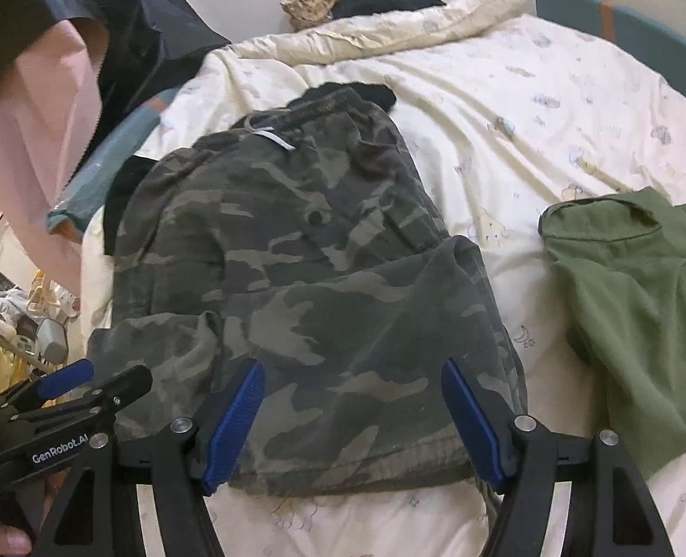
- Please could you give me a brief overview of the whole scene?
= A garment lies partly folded on light, printed bedding, with a green piece of fabric to its right. Black gripper arms with blue pads reach in from the bottom of the view. Pink fabric, something dark and some small clutter can be seen along the left side.
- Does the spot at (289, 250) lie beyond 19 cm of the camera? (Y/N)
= Y
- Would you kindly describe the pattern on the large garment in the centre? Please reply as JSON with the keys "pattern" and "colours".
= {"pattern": "camouflage", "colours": ["dark green", "grey-brown", "black"]}
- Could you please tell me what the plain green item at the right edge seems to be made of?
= It seems to be made of a soft woven or knitted fabric.
